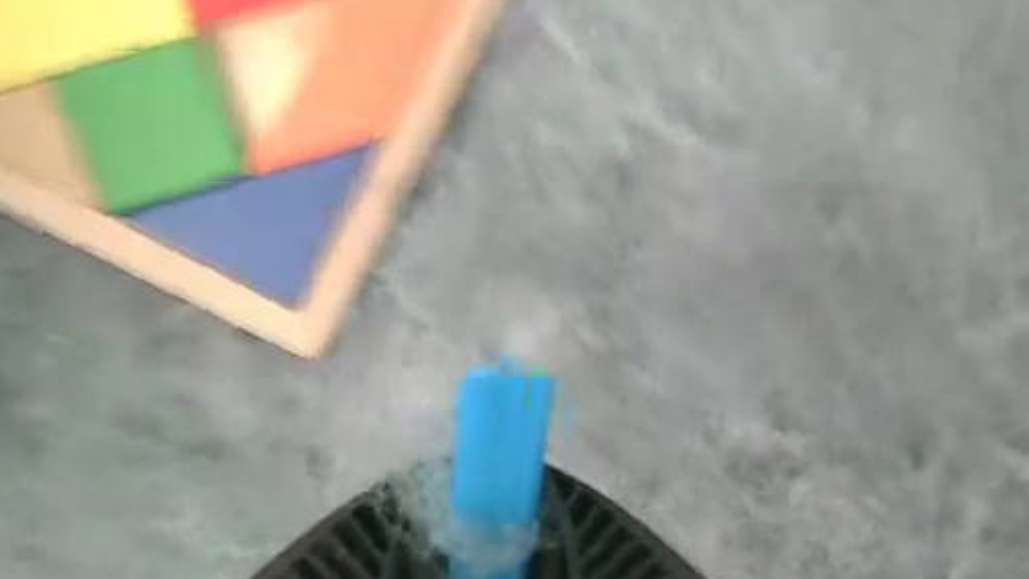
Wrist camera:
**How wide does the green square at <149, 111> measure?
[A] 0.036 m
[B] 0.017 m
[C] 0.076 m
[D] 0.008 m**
[A]

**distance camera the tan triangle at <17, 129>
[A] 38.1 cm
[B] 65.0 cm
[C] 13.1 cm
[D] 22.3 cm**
[D]

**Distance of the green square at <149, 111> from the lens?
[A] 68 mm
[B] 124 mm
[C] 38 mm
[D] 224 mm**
[D]

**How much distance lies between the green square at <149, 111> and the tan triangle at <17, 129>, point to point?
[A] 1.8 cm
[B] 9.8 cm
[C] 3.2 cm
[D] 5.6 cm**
[C]

